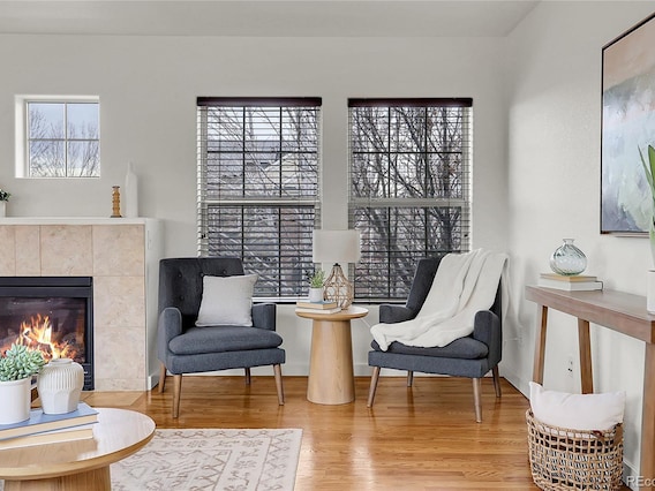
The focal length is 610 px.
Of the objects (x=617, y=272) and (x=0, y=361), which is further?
(x=617, y=272)

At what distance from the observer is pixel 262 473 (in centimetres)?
280

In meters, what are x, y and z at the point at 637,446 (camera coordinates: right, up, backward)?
(1.36, -0.88, -2.66)

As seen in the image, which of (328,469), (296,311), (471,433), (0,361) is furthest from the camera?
(296,311)

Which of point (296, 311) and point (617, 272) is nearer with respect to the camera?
point (617, 272)

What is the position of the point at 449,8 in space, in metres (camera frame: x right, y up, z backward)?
(0.81, 1.58, -4.05)

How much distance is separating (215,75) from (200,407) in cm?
248

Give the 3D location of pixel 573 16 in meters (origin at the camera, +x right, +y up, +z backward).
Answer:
(1.39, 1.29, -3.42)

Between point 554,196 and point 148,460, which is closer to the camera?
point 148,460

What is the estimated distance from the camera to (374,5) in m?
4.00

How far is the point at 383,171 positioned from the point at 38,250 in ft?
8.46

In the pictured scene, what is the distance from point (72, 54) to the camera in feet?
15.2

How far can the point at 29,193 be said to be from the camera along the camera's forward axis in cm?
465

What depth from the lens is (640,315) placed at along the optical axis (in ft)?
6.83

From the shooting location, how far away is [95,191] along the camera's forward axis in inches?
184

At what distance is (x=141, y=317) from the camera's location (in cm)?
429

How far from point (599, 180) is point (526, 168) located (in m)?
1.14

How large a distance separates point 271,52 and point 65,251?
211cm

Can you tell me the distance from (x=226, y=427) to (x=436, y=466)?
1.24 metres

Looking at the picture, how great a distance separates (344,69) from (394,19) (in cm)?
59

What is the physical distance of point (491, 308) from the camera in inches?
162

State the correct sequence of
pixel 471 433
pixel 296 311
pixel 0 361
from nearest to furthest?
pixel 0 361 → pixel 471 433 → pixel 296 311

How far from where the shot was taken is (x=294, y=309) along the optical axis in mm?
4662
